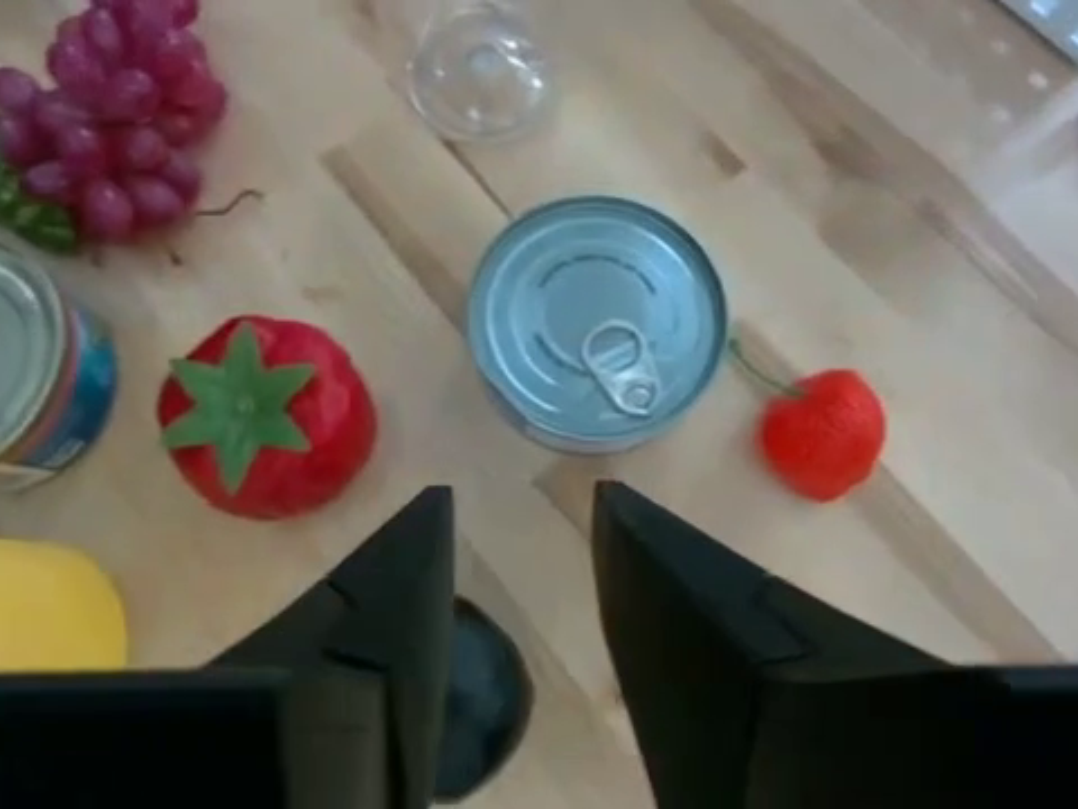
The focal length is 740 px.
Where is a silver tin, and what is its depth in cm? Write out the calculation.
Location: (596, 322)
Opposite edges: (517, 219), (673, 420)
Size in pixels = sqrt((673 - 517)^2 + (420 - 219)^2) = 254 px
Physical size ≈ 8.5 cm
Distance from the camera = focal length * physical size / size in pixels = 740 * 8.5 / 254 = 24.8 cm
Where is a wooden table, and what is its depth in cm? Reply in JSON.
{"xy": [1011, 562], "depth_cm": 24.5}
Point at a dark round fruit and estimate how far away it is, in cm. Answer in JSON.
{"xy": [477, 686], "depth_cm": 19.8}
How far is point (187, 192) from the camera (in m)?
0.284
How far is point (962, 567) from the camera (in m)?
0.245
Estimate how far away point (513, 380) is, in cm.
23.8
